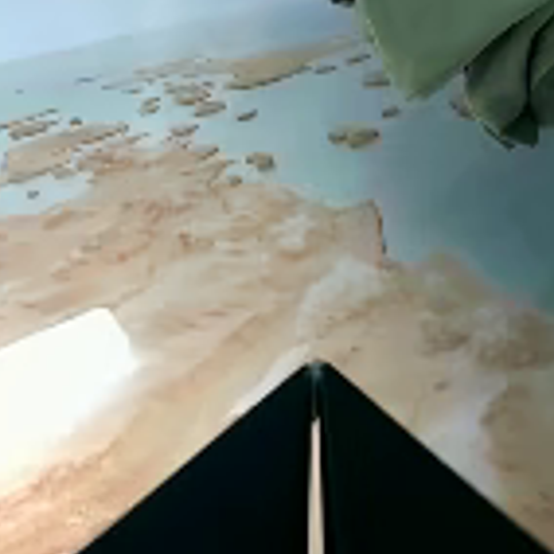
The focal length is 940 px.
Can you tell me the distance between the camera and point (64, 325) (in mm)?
751

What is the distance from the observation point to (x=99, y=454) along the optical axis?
678 mm

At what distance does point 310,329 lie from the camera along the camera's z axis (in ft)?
2.711

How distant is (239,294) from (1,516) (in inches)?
11.52

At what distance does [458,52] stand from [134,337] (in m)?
0.409

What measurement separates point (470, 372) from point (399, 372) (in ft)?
0.248

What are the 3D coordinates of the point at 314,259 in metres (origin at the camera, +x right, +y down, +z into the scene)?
(0.035, -0.017, 0.889)

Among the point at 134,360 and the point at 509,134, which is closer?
the point at 134,360

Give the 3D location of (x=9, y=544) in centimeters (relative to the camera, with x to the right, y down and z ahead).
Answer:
(-17.4, 17.4, 61.5)

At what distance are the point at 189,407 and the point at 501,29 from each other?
45.7 centimetres

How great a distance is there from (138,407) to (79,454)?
2.40 inches

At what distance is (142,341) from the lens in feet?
2.504

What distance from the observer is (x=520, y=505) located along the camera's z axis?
2.637 ft

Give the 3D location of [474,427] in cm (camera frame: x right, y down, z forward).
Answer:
(17.4, 13.3, 82.5)

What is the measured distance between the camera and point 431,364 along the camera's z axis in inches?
33.47

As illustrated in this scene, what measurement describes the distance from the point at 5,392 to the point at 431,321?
15.65 inches

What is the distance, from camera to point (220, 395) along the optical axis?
746 mm

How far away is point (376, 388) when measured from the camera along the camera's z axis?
81.6 centimetres

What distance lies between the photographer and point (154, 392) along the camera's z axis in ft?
2.394

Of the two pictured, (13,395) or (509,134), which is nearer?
(13,395)
